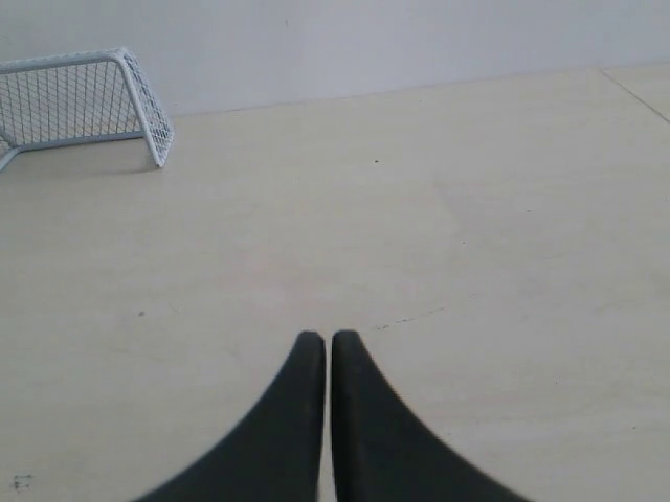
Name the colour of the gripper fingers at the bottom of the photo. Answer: The gripper fingers are black.
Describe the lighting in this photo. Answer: The lighting is soft and fairly even, with no harsh shadows on the surface.
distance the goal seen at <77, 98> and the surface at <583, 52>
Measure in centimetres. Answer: 61.9 centimeters
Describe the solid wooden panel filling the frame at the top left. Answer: It's mesh or netting, not solid wood.
